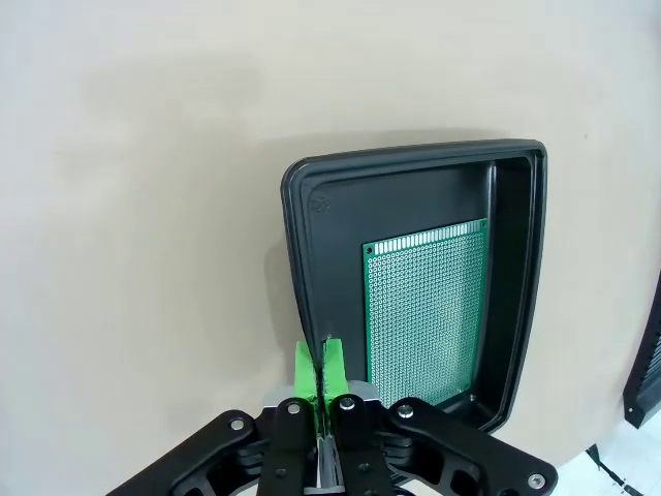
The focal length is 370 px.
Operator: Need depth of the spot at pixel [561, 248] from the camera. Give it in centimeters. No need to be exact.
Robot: 22 centimeters.
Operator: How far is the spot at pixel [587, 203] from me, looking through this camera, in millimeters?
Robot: 215 millimeters.
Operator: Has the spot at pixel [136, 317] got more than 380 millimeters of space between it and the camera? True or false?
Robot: False.
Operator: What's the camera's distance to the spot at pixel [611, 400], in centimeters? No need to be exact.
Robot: 33 centimeters.
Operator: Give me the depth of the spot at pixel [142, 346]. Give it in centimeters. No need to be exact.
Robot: 16 centimeters.
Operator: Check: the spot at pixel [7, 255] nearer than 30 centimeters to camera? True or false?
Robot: True.
